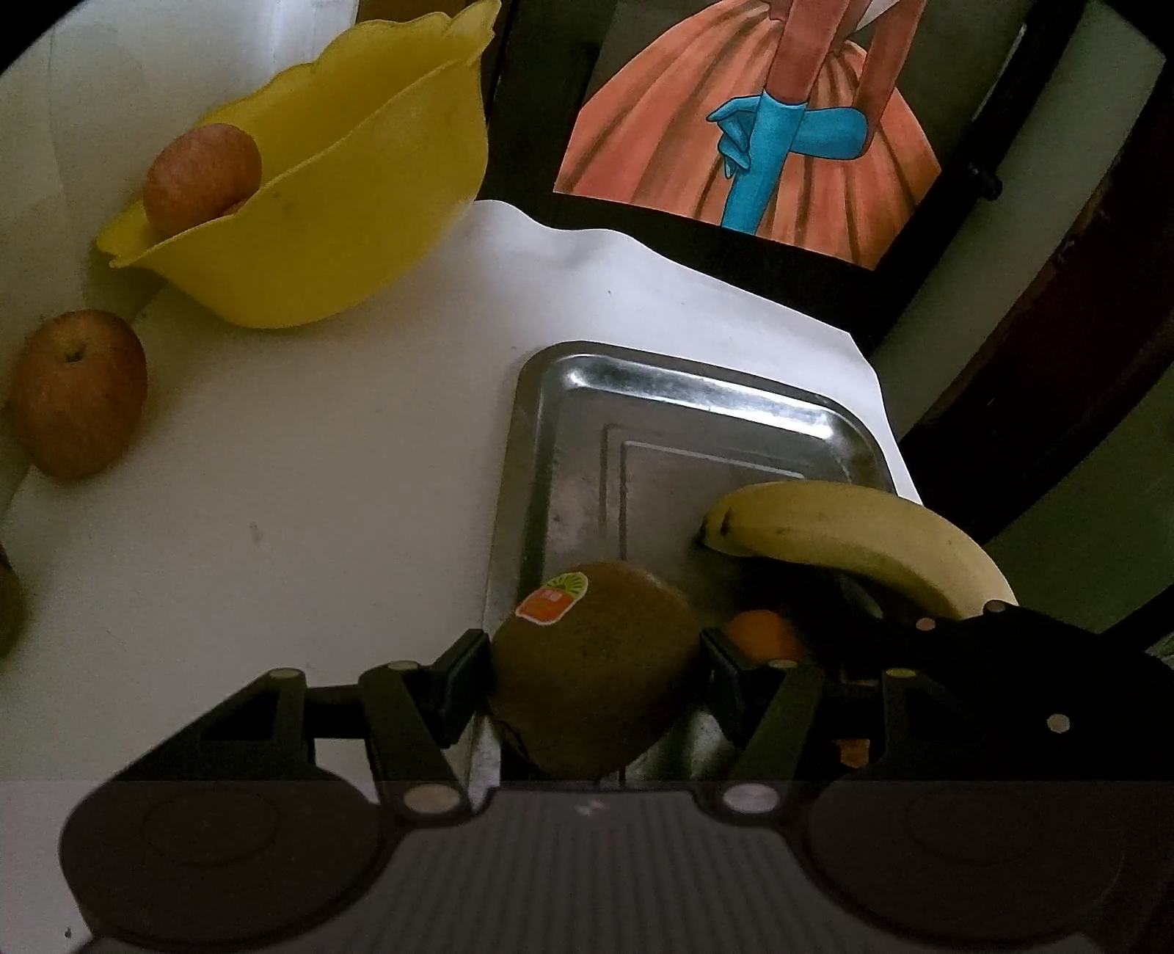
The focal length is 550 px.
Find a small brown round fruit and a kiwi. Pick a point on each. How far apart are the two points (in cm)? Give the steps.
Small brown round fruit: at (205, 170), depth ≈ 16.7 cm
Kiwi: at (588, 687), depth ≈ 12.2 cm
Difference in the image plane ≈ 26.7 cm
Depth difference = 16.7 − 12.2 = 4.5 cm
Distance = √(difference in the image plane² + depth difference²) = √(26.7² + 4.5²) = 27.1 cm
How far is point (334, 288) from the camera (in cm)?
20.0
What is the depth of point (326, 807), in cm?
5.4
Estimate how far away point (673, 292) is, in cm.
35.6
